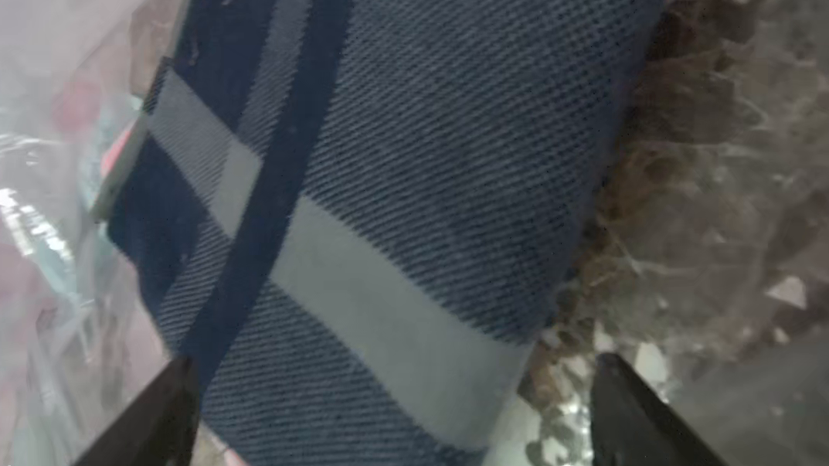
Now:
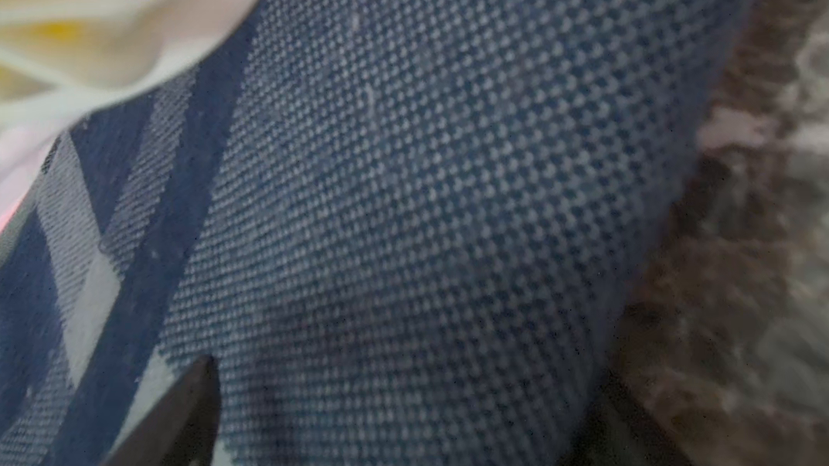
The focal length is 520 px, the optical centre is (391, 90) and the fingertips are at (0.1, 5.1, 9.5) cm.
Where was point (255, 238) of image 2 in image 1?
[378, 99]
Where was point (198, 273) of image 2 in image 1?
[331, 135]
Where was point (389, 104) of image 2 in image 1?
out of view
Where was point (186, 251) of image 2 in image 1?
[319, 123]
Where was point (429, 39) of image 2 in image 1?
out of view
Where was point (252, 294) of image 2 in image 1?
[378, 137]
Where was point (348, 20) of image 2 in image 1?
out of view
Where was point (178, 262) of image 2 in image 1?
[314, 130]
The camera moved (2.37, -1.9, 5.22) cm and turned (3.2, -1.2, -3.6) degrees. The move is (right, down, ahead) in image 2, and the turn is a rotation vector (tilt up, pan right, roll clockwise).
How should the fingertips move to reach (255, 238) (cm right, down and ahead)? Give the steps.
Match in image 1: (378, 99)
Lens distortion: small
With the camera's turn undone = (378, 99) rotated by (-3.2, 1.2, 3.6) degrees = (387, 128)
Parallax in x = 387 - 255 = 132 px
Pixels from centre = 387 - 391 = -4 px
Depth = (focal length * move right - pixels from centre * move ahead) / parallax = (520 * 2.37 - (-4) * 5.22) / 132 = (1232.4 - (-20.88)) / 132 = 1253.28 / 132 = 9.5 cm
Right of the camera ≈ -2.5 cm
Down from the camera ≈ 2.5 cm
From the fingertips = (right, down, depth) - fingertips = (-2.5, 2.5, 9.5) - (0.1, 5.1, 9.5) = (-2.6, -2.6, 0.0) cm
Is that point where the fingertips would close? no
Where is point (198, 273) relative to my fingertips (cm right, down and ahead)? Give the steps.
Match in image 1: (331, 135)
Lens distortion: small
With the camera's turn undone = (331, 135) rotated by (-3.2, 1.2, 3.6) degrees = (338, 161)
Parallax in x = 338 - 198 = 140 px
Pixels from centre = 338 - 391 = -53 px
Depth = (focal length * move right - pixels from centre * move ahead) / parallax = (520 * 2.37 - (-53) * 5.22) / 140 = (1232.4 - (-276.66)) / 140 = 1509.06 / 140 = 10.8 cm
Right of the camera ≈ -4.0 cm
Down from the camera ≈ 3.6 cm
From the fingertips = (right, down, depth) - fingertips = (-4.0, 3.6, 10.8) - (0.1, 5.1, 9.5) = (-4.1, -1.5, 1.3) cm
Is that point where the fingertips would close? no
